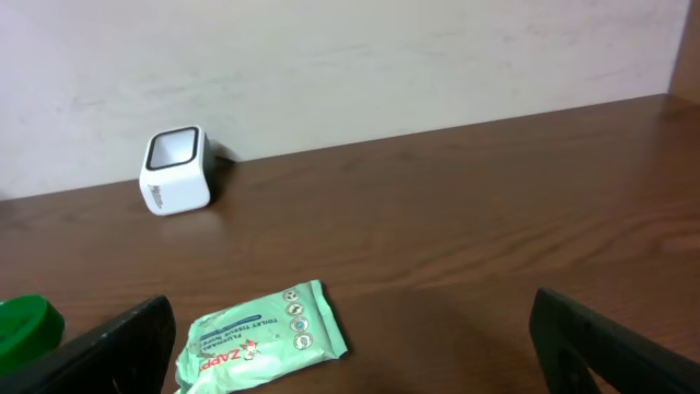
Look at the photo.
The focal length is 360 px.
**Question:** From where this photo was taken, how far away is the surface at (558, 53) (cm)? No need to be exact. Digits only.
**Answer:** 54

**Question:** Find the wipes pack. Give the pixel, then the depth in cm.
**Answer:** (264, 338), 26 centimeters

